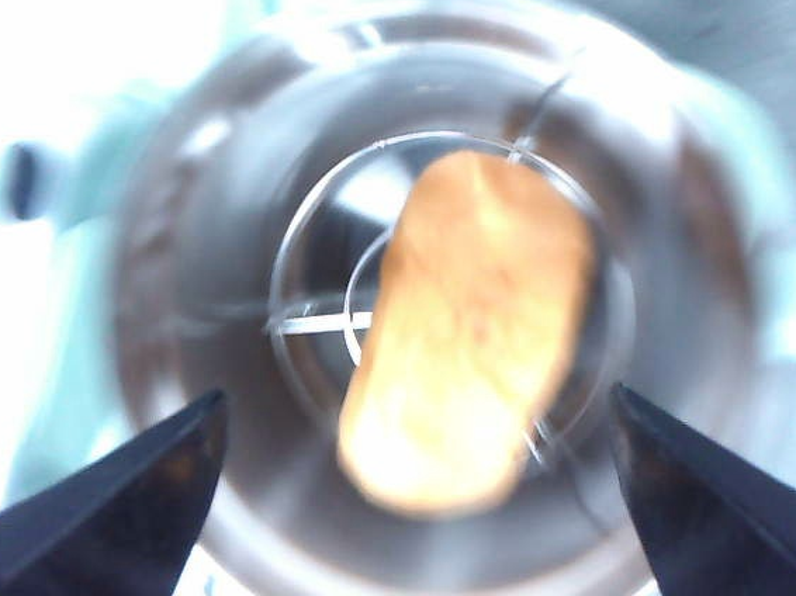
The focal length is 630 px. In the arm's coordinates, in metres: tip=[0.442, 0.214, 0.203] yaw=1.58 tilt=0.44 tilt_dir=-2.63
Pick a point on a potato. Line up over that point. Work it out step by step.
Potato: at (488, 257)
Spot straight below the gripper: (452, 376)
Offset right in the image ≈ 0.009 m
Offset up in the image ≈ 0.029 m
Image right, in the arm's axes = (cos(yaw), sin(yaw)) = (cos(1.58), sin(1.58)) = (-0.009, 1.000)
Image up, in the arm's axes = (-sin(yaw), cos(yaw)) = (-1.000, -0.009)
Move = offset right × image right + offset up × image up = 0.009 × (-0.009, 1.000) + 0.029 × (-1.000, -0.009) = (-0.029, 0.009) m
New position = tip + move = (0.442, 0.214) + (-0.029, 0.009) = (0.413, 0.223) m
Length of the move = √((-0.029)² + 0.009²) = 0.030 m
Already lined up (within 0.02 m)? 0.030 ≥ 0.02, so no
